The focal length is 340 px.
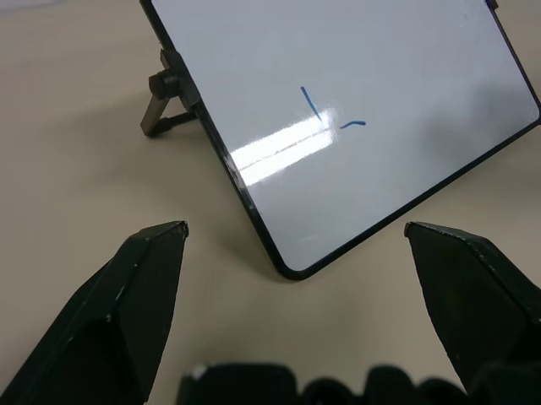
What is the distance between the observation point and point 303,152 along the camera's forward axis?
18.9 centimetres

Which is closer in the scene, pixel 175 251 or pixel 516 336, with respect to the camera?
pixel 516 336

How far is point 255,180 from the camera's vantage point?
0.177 m

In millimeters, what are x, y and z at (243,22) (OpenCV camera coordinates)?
(-15, -103, 187)

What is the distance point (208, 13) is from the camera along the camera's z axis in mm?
180

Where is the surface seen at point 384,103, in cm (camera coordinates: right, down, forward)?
(7.4, -6.6, 21.5)

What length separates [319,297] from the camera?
17.2 centimetres

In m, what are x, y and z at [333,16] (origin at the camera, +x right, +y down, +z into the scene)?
(0.040, -0.120, 0.211)

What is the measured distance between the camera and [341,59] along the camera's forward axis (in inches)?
8.18

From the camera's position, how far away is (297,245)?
0.586 ft

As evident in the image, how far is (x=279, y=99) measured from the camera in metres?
0.188

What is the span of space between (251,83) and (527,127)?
23.7cm

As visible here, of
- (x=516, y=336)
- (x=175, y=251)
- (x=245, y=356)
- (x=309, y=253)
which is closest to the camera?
(x=516, y=336)

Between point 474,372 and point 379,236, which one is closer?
point 474,372

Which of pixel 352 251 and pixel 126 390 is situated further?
pixel 352 251

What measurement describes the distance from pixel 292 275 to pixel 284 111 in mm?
90

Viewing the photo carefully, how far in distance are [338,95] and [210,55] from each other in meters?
0.079

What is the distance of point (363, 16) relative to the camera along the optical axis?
0.220 m

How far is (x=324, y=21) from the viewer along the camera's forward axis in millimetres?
207

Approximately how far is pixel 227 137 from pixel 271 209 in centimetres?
4.4

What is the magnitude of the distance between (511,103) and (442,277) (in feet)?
0.845

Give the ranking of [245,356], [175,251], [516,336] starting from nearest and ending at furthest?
[516,336], [175,251], [245,356]

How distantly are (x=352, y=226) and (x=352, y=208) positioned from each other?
0.010m
